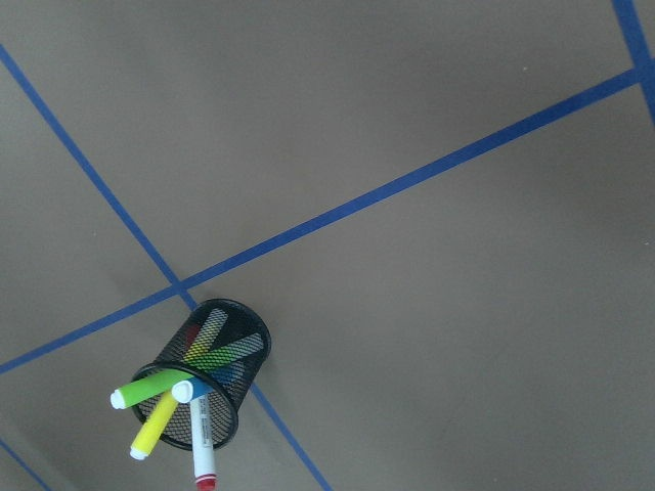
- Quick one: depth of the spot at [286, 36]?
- 31.3 centimeters.
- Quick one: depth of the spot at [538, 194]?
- 32.6 centimeters.
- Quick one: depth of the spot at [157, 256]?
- 41.8 centimeters.
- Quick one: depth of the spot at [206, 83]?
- 33.9 centimeters.
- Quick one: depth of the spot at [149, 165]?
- 37.8 centimeters.
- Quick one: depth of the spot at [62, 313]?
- 47.5 centimeters.
